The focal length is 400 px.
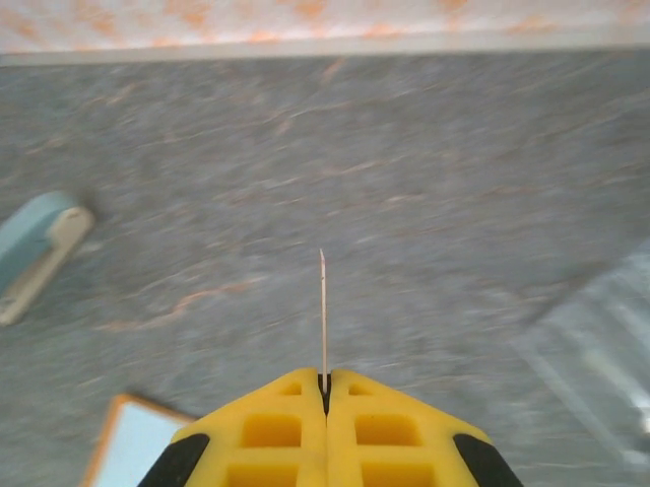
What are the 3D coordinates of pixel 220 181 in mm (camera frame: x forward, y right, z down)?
(402, -110, -60)

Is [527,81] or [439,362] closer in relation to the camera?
[439,362]

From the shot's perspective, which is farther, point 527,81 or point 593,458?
point 527,81

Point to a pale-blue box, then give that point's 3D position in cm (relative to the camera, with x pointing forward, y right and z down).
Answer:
(41, 245), at (40.4, -29.6, 0.5)

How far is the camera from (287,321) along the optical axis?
340 mm

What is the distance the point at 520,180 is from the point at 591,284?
3.71 inches

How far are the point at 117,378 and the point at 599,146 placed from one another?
464 millimetres

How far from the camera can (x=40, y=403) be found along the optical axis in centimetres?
38.9

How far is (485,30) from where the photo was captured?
36.4 cm

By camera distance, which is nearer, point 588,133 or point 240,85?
point 588,133

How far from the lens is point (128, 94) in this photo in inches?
18.91

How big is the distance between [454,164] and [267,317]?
207mm

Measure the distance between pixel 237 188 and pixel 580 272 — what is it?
30.4cm

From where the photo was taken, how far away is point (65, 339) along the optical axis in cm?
40.3

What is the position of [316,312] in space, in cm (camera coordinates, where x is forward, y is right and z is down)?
(33.5, -1.1, 6.1)

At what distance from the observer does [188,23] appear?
17.83 inches

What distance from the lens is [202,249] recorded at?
385mm

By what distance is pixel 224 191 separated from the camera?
0.397m
